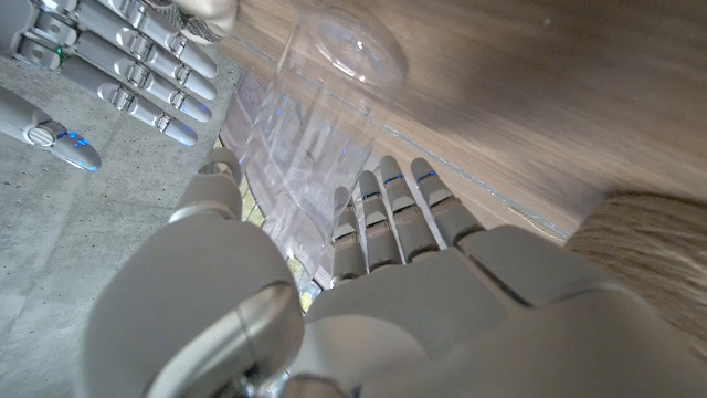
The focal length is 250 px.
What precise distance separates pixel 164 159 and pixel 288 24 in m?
0.768

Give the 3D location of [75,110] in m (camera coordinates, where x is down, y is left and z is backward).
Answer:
(-0.198, 0.614, -0.555)

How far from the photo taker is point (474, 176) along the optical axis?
0.237 metres

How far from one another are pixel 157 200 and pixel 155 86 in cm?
74.7

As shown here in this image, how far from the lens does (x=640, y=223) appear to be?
101 millimetres

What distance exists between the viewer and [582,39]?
70 millimetres

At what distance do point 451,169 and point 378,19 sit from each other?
18.2cm

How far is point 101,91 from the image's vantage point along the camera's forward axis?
0.709ft

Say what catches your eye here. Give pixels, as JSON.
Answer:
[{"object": "see-through bottle", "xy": [331, 100]}]

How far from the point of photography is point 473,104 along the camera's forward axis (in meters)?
0.133

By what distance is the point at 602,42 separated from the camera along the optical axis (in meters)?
0.067

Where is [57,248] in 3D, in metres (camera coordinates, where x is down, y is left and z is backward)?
(0.106, 0.789, -0.669)

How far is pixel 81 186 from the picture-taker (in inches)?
25.10

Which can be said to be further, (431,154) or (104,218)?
(104,218)

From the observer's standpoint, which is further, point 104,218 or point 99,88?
point 104,218

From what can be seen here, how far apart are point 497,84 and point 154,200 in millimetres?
994

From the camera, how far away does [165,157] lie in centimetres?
76.3

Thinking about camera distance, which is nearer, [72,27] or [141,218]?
[72,27]
